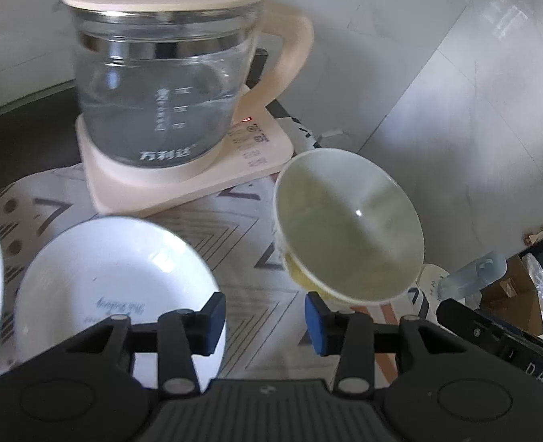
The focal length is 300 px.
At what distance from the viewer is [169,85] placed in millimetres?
163

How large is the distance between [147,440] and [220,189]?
25.0 cm

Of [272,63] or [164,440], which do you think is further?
[272,63]

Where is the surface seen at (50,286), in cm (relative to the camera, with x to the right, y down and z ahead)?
(-17.8, 5.2, 19.0)

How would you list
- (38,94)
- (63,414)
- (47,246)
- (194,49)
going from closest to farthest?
(63,414) < (194,49) < (47,246) < (38,94)

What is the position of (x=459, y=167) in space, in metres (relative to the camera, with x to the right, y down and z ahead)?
(0.517, -0.149, 0.701)

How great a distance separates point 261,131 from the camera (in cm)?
31.9

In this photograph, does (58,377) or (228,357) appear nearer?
(58,377)

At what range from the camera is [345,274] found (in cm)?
28.0

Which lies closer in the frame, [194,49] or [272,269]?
[194,49]

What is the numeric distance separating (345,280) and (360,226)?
58 mm

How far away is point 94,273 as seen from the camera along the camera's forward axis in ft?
0.707

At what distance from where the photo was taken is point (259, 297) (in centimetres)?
25.2

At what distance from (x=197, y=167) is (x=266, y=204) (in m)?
0.082

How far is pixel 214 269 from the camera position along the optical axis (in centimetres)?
25.1

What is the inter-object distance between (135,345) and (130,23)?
15.0 centimetres

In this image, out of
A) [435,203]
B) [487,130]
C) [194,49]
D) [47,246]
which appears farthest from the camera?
[435,203]

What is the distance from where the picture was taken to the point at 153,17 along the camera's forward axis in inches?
4.69

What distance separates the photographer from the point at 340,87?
1.879ft

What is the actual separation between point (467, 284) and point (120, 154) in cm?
69.2

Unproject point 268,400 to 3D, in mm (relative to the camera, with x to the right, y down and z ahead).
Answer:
(0, 37, 54)

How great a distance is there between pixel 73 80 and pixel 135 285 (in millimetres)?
246

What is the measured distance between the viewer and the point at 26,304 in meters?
0.166
